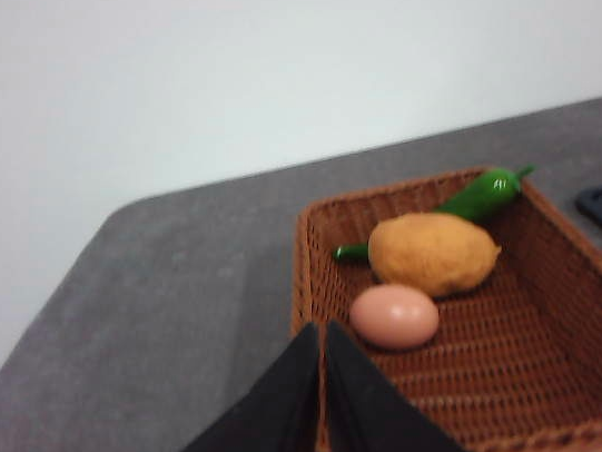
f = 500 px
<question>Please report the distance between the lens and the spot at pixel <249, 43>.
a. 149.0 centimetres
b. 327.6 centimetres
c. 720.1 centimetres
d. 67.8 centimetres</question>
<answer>d</answer>
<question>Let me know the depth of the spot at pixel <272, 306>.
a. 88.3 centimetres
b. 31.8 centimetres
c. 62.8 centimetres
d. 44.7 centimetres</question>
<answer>d</answer>
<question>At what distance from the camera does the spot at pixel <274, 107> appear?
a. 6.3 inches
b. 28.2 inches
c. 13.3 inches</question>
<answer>b</answer>
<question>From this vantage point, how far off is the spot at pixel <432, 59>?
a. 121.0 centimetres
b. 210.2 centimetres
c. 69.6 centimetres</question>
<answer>c</answer>
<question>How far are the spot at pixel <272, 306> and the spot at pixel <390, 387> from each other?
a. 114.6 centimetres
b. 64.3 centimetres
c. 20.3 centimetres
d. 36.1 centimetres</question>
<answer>d</answer>
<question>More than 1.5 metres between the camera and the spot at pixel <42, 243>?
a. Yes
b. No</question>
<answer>b</answer>
